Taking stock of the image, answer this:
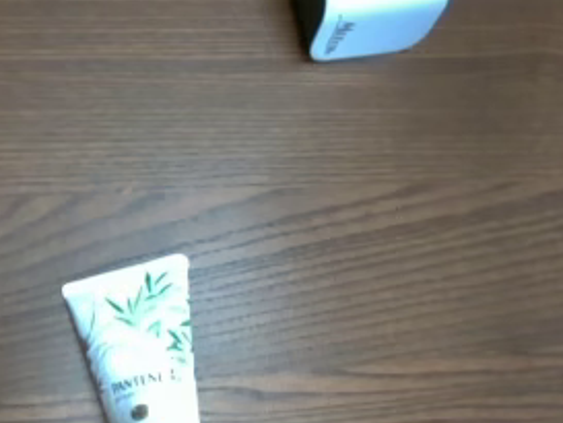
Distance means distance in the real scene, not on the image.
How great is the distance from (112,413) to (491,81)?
0.359m

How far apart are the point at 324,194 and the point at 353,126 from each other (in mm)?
55

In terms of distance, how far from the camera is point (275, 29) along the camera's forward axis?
474 millimetres

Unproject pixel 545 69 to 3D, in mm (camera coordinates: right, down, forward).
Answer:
(196, -106, 538)

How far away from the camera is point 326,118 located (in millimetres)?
469

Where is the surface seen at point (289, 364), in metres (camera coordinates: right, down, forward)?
(0.004, 0.095, 0.416)

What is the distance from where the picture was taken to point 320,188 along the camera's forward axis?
0.454 metres

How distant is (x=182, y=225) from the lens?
1.370ft

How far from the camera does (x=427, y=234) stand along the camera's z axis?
1.544 feet

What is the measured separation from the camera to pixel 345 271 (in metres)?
0.444

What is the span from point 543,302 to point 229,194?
0.763 ft

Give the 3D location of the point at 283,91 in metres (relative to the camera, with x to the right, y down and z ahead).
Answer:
(0.000, -0.080, 0.464)

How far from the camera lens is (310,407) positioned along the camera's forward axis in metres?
0.413

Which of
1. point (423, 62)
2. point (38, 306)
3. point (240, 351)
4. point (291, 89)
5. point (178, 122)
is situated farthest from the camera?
point (423, 62)

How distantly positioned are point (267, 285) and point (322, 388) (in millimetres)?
73

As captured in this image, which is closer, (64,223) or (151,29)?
(64,223)

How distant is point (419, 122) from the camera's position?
0.491 m

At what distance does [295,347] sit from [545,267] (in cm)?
19.5

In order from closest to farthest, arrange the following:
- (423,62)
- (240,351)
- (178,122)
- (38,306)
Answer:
(38,306) → (240,351) → (178,122) → (423,62)

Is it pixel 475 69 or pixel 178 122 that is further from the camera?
pixel 475 69

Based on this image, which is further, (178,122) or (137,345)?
(178,122)

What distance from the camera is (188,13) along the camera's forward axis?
0.458 metres

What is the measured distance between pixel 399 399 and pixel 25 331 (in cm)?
23.7
